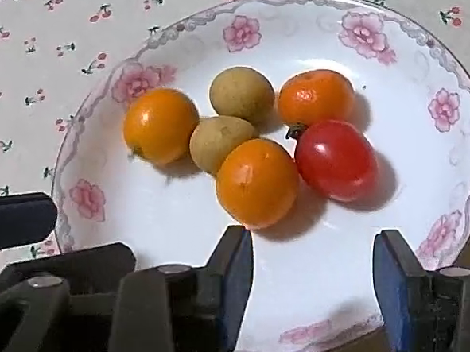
Operator: Which way would a fan aimed from the red tomato at (334, 156) at the small tan fruit at (219, 135) push the air, left or right as seen by the camera?
Robot: Left.
Operator: Does moving the orange at (258, 182) rightward, as the camera sees it, eat into the gap between it and the red tomato at (334, 156)?
Robot: Yes.
Operator: Which side edge, right or left, could the white flowered plate at (422, 117) reach only after the longer sideways trip?
Robot: Left.
